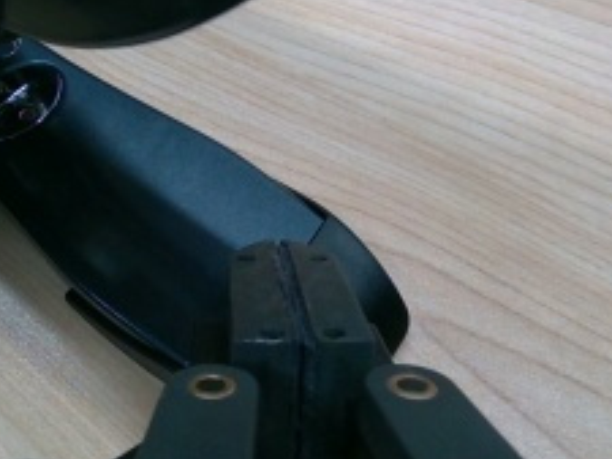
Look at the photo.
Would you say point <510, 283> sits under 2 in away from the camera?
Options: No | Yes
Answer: No
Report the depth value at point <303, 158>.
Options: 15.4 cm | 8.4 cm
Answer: 15.4 cm
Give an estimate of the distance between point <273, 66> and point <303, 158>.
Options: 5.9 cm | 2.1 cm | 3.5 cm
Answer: 3.5 cm
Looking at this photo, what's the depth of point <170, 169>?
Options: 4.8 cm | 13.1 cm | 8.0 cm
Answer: 13.1 cm
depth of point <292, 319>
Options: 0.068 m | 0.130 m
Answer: 0.068 m
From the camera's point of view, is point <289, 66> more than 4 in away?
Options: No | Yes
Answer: Yes
